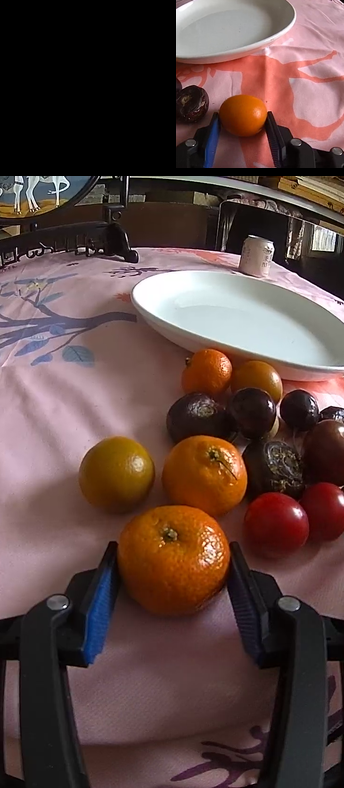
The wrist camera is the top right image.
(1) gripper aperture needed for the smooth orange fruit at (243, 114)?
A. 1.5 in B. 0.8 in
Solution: A. 1.5 in
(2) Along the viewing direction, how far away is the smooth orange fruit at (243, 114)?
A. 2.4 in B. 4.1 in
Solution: B. 4.1 in
